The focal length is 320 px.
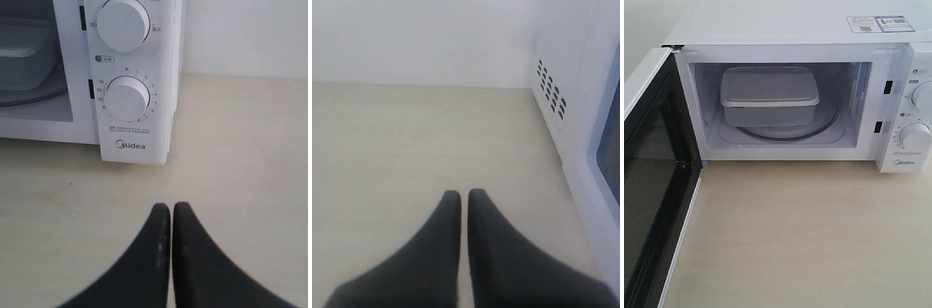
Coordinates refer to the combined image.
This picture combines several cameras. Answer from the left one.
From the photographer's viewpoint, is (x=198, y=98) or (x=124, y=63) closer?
(x=124, y=63)

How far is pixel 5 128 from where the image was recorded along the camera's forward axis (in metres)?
0.435

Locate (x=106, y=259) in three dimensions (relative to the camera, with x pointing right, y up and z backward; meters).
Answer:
(-0.045, -0.101, -0.311)

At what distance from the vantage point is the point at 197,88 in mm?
614

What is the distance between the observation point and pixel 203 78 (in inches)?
25.83

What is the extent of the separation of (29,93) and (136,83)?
216 millimetres

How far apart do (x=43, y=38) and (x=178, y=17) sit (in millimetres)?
232

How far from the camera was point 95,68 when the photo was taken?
1.066 ft

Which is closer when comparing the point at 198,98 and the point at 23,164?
the point at 23,164

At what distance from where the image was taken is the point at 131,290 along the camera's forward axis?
6.6 centimetres

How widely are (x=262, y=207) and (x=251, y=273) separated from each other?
0.090 meters

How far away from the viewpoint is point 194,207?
363mm

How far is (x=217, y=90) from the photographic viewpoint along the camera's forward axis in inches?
23.99

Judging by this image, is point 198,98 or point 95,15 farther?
point 198,98

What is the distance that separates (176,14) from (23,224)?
265mm

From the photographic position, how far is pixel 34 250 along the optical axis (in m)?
0.322

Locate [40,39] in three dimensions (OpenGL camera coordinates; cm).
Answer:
(-16.2, 16.4, -46.2)
